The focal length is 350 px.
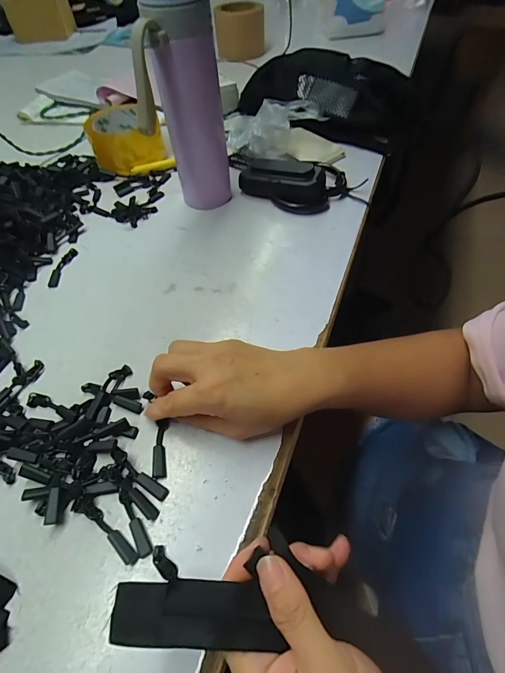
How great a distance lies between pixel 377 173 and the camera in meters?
0.474

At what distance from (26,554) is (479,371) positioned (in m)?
0.366

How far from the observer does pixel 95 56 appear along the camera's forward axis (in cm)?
81.2

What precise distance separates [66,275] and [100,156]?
0.209 metres

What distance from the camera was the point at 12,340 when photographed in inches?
13.39

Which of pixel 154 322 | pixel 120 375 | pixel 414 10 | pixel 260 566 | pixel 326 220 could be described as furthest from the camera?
pixel 414 10

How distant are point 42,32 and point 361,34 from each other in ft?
2.599

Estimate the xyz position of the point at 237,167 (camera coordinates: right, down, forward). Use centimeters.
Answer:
(-2.1, -24.3, 49.9)

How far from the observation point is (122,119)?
524 mm

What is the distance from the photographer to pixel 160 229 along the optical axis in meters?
0.433

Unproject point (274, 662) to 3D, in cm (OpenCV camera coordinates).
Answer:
(1.0, 15.3, 16.4)

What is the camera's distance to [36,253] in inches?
15.99

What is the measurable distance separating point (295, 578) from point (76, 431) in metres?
0.195

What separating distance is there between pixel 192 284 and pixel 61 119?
475mm

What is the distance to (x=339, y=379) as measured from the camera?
0.255 m

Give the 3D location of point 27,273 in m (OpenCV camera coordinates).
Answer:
(-0.251, -0.071, 0.388)

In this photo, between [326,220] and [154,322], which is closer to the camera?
[154,322]

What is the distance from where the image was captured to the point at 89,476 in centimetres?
25.9

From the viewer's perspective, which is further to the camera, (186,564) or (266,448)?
(266,448)

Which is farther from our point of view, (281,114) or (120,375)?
(281,114)

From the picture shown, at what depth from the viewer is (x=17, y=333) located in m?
0.345

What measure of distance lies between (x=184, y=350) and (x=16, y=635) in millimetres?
200

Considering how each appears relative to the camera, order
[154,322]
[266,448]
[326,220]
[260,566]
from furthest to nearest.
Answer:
[326,220]
[154,322]
[266,448]
[260,566]
